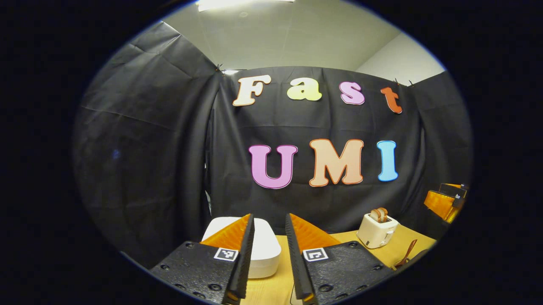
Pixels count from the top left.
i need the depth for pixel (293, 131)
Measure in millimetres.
~754 millimetres

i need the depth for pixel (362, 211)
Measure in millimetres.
~636 millimetres

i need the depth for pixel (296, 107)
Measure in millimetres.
~770 millimetres

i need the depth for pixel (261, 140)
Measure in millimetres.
~810 millimetres

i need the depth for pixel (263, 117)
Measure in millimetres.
~819 millimetres

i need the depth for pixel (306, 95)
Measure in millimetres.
~761 millimetres

